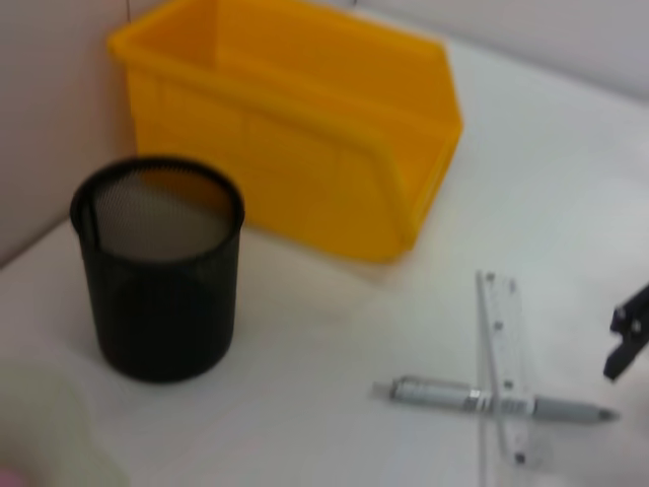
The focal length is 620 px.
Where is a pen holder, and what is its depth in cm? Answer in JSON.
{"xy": [162, 269], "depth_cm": 28.5}
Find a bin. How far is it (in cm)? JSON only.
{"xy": [294, 132], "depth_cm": 37.7}
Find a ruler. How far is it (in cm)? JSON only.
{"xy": [502, 345], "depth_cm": 40.4}
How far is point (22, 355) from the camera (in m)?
0.355
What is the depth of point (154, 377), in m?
0.349
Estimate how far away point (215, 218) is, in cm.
35.1
